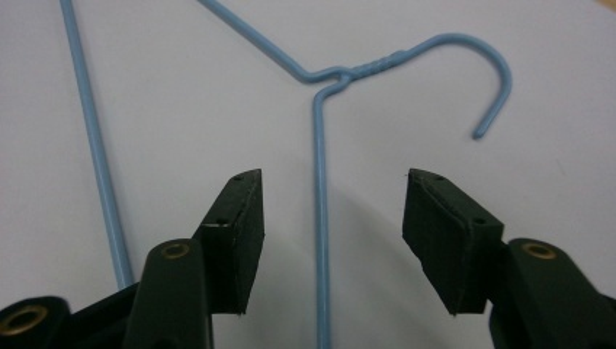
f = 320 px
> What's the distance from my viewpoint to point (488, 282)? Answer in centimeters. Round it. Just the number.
7
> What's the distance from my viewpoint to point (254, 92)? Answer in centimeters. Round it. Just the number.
15
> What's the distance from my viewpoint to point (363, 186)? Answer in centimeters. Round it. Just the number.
13
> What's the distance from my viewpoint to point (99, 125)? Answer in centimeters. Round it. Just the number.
14
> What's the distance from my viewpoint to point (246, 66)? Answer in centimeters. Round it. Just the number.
16
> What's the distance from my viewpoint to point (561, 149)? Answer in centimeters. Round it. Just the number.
15
